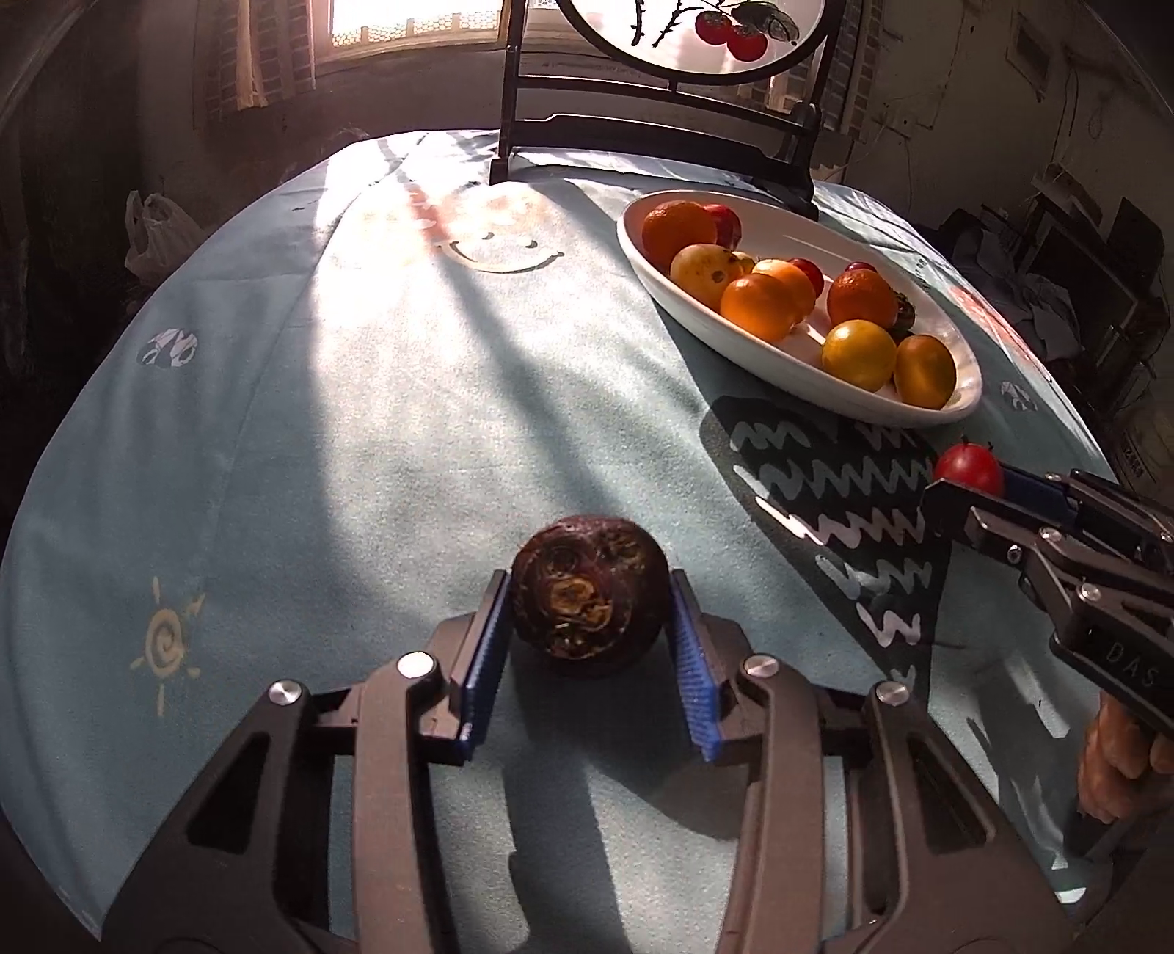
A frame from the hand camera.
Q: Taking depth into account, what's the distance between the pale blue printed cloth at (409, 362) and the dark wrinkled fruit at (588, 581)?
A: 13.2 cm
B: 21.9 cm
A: A
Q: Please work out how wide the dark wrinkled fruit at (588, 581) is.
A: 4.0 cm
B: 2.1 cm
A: A
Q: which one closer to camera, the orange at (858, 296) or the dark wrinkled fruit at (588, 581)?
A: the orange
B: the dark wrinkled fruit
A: B
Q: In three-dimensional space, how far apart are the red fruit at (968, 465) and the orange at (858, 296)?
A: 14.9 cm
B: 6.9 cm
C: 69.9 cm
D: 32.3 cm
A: A
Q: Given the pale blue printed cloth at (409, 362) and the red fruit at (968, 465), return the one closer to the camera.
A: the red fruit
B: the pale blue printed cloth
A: A
